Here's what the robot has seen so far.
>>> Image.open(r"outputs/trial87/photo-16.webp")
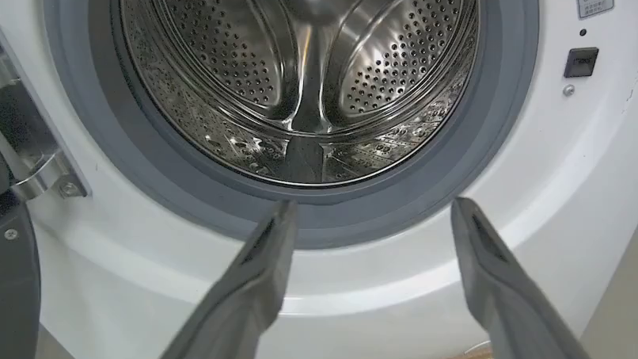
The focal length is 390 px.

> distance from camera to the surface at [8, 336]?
Around 0.310 metres
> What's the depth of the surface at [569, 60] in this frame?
Around 0.265 metres
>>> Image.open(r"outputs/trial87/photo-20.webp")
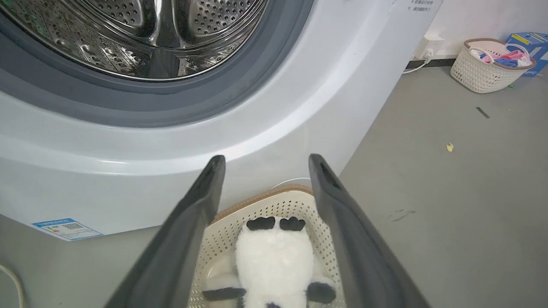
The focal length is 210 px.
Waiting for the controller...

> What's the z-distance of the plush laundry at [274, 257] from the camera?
Around 0.355 metres
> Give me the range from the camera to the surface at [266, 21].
Around 0.227 metres
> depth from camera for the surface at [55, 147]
Around 0.258 metres
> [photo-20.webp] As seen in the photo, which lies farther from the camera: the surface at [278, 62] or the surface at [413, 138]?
The surface at [413, 138]
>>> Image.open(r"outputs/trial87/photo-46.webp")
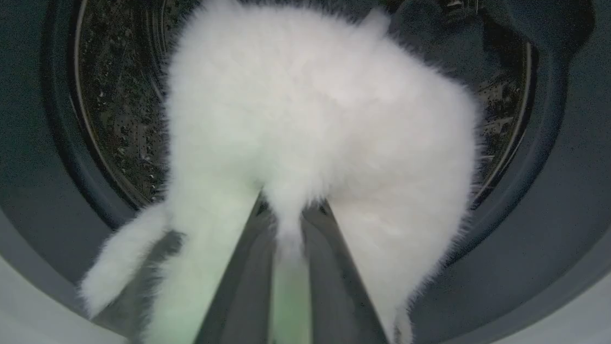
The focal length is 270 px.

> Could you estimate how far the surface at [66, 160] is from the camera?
Around 0.171 metres
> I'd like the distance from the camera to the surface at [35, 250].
Around 0.139 metres
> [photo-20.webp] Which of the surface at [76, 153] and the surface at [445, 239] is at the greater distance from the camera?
The surface at [445, 239]
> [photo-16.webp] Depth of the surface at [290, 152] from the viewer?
Around 0.455 metres
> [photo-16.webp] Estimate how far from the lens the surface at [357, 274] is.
Around 0.405 metres
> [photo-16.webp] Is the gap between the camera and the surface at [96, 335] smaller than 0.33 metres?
No
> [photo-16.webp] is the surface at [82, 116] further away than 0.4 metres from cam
No
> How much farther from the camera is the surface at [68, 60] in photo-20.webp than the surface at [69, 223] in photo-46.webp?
0.091 metres
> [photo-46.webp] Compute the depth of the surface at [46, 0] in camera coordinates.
Around 0.107 metres
